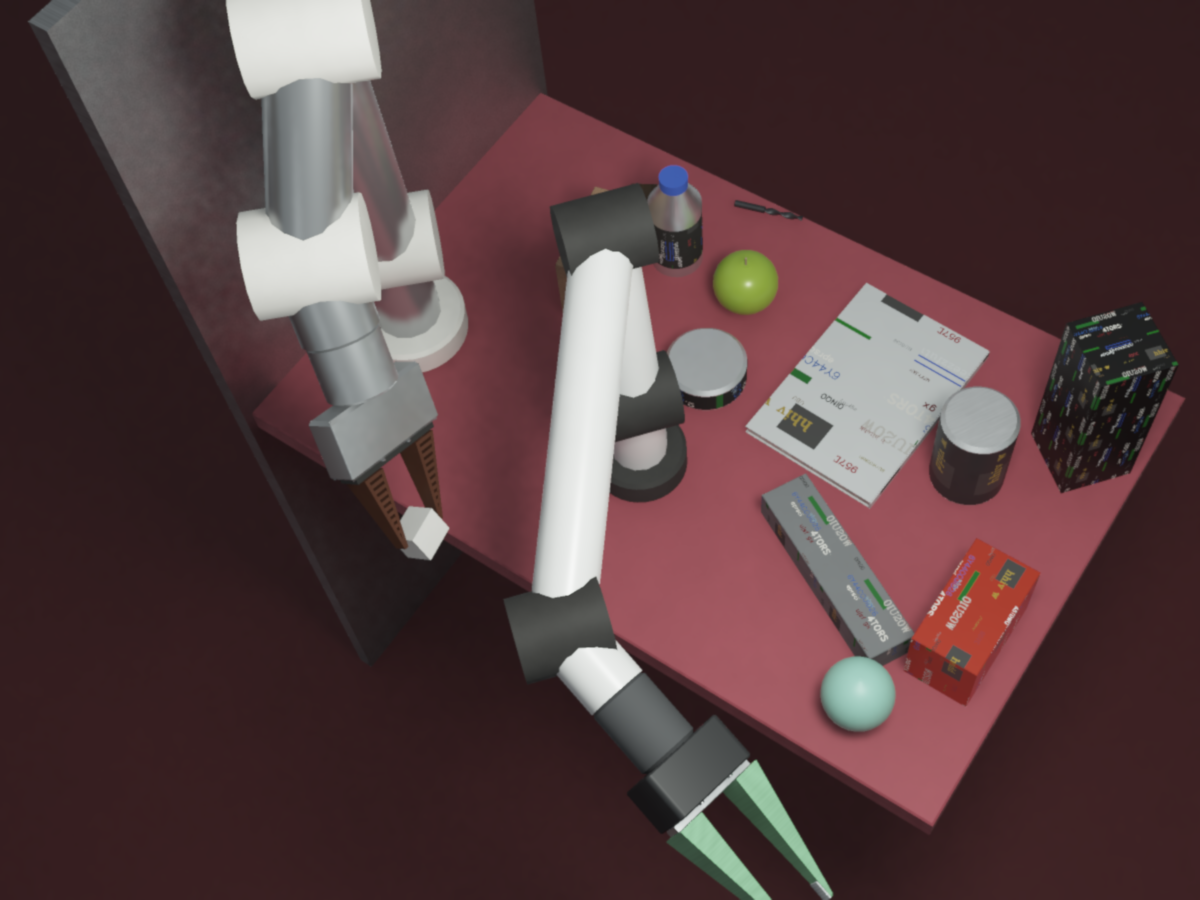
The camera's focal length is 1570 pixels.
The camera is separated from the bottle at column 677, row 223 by 1.6 m.
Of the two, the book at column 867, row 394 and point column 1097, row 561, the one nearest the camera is the book at column 867, row 394.
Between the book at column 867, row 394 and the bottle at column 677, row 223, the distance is 0.3 m.
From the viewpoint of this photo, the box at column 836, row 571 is 1.5 m away.
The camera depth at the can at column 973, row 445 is 1.5 m.
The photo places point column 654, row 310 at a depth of 1.7 m.
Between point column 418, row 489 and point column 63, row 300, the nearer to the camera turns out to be point column 418, row 489.
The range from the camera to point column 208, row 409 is 2.5 m.
